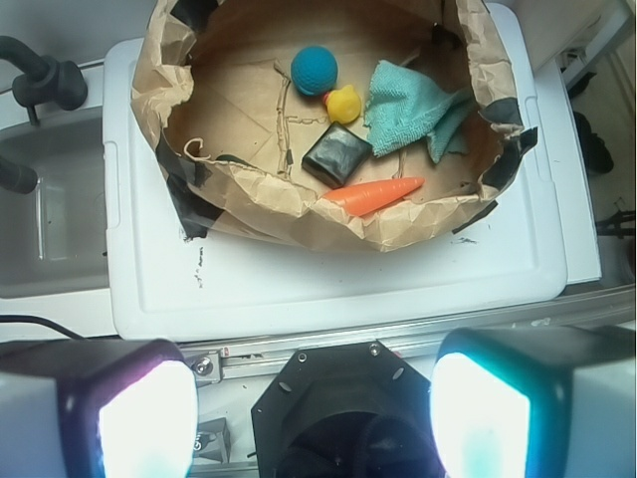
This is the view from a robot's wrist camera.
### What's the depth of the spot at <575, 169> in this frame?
Close to 11.4in.

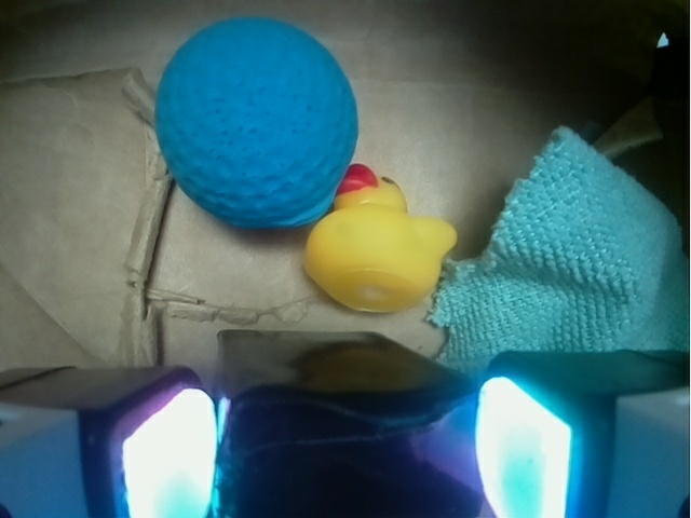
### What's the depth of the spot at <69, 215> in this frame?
Close to 3.3in.

